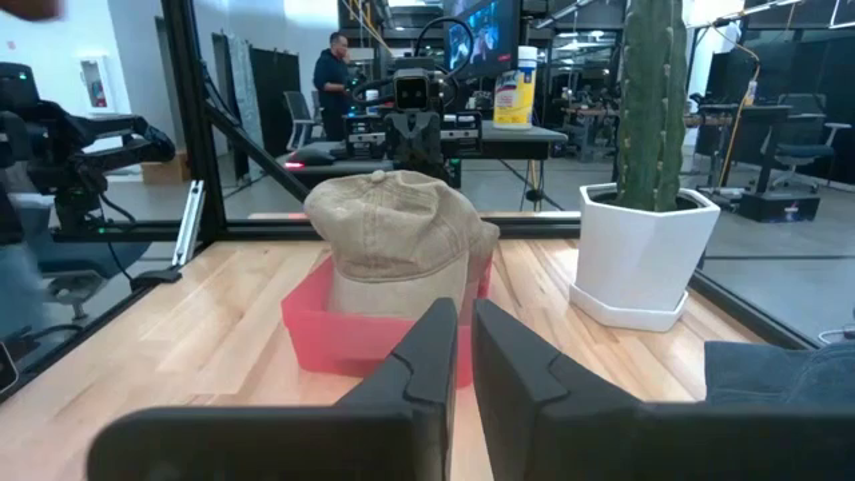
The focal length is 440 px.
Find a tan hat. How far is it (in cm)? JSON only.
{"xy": [410, 238], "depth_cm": 42.0}
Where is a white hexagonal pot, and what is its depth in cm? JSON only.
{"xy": [643, 246], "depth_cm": 44.0}
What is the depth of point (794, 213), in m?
3.98
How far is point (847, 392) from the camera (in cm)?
19.6
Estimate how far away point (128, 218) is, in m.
0.81
